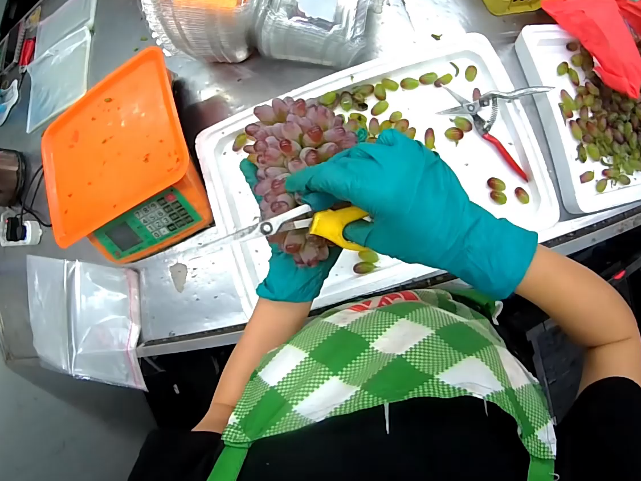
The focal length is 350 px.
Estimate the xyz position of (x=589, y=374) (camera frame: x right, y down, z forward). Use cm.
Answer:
(22.1, 10.9, 20.8)

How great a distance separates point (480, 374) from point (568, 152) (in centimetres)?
42.4

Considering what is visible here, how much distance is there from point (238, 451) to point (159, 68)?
492 millimetres

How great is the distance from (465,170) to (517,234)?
0.903 ft

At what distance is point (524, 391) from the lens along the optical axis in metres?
0.173

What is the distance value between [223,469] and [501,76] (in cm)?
54.8

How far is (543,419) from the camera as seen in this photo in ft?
0.512

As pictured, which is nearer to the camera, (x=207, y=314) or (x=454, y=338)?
(x=454, y=338)

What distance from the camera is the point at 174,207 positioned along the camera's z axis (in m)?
0.489

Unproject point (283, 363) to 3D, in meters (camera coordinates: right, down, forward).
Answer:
(-0.024, 0.081, 0.219)

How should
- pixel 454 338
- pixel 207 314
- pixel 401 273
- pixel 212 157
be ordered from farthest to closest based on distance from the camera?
1. pixel 207 314
2. pixel 212 157
3. pixel 401 273
4. pixel 454 338

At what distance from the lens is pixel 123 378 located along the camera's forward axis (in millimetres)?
579

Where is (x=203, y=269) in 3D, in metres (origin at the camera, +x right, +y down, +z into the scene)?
(-0.192, 0.047, 0.553)

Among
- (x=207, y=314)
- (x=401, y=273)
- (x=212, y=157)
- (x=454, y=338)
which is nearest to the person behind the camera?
(x=454, y=338)

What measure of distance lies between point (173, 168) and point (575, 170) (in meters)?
0.570

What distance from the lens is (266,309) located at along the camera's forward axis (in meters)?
0.333

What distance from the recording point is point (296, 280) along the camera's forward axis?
315 mm

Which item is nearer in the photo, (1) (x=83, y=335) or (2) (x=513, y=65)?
(2) (x=513, y=65)

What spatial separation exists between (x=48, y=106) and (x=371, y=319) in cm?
90.9

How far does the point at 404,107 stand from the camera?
468mm

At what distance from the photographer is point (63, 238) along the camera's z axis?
0.469 meters

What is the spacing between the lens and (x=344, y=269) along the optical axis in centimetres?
48.9
